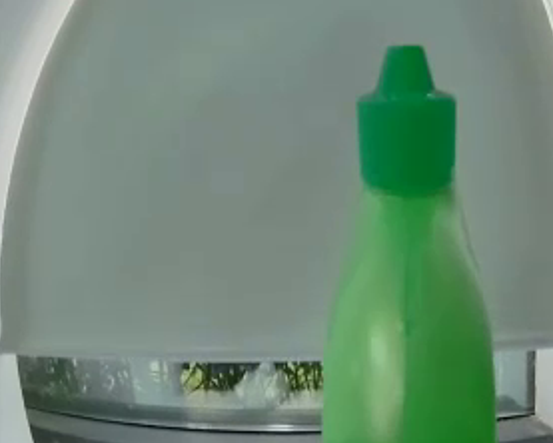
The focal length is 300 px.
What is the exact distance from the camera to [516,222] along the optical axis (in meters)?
0.228

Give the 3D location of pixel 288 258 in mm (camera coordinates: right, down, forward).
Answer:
(10, 34, 289)

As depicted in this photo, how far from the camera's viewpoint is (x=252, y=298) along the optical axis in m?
0.292

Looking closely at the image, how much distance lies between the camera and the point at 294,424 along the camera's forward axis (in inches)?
15.68

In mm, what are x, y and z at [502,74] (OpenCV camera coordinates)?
(224, -181, 269)

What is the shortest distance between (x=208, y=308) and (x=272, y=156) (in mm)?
159

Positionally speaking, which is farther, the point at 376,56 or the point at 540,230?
the point at 376,56

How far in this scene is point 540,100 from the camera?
0.248 metres

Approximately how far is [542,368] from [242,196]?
468 millimetres

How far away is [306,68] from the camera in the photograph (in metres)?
0.333

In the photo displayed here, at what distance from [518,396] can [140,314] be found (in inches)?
22.37

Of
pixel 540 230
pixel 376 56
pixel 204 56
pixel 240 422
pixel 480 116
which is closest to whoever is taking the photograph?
pixel 540 230

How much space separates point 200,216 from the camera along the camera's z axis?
32.7 centimetres

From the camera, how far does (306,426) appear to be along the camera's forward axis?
15.27 inches

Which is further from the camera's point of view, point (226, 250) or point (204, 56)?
point (204, 56)

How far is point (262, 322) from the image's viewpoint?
0.931 ft

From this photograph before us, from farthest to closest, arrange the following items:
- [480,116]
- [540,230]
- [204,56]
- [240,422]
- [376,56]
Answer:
[240,422] → [204,56] → [376,56] → [480,116] → [540,230]

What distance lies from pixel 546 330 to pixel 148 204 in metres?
0.430

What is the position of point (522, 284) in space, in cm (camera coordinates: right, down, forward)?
(22.3, 4.9, 21.2)

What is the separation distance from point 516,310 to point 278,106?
315 millimetres

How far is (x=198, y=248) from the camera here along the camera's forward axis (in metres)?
0.320

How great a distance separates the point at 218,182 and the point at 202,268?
86 millimetres

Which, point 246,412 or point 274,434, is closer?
point 274,434
